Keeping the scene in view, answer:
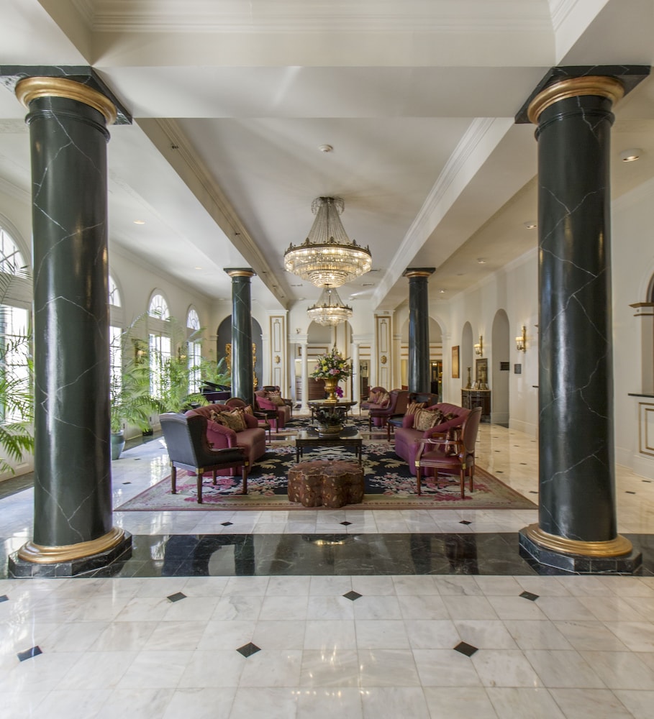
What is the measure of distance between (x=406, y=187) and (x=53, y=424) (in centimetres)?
526

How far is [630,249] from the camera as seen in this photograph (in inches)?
261

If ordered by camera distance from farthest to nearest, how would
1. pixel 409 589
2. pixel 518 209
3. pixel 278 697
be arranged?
pixel 518 209
pixel 409 589
pixel 278 697

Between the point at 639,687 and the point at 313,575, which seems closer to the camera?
the point at 639,687

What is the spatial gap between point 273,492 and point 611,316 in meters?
4.13

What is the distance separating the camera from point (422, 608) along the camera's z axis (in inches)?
112

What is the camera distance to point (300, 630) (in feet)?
8.57

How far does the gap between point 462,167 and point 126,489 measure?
228 inches

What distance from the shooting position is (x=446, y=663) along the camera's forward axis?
2.31 m

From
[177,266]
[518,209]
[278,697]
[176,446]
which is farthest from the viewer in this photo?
[177,266]

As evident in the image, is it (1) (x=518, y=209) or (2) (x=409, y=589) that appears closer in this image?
(2) (x=409, y=589)

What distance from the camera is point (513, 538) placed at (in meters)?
3.99

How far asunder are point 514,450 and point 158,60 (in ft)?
26.0

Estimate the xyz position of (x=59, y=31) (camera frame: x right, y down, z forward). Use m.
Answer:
(-1.74, -2.13, 2.93)

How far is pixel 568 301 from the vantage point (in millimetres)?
3387

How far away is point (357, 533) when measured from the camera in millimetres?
4172

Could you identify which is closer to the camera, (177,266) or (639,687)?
(639,687)

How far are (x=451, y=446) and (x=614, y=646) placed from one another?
10.9 ft

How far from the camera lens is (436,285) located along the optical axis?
45.8 ft

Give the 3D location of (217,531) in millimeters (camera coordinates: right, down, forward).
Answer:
(-1040, 1638, 4285)

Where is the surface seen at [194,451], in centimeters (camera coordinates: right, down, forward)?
(-152, 105, 518)

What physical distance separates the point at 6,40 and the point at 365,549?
4518mm

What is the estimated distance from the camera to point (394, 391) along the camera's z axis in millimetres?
10477
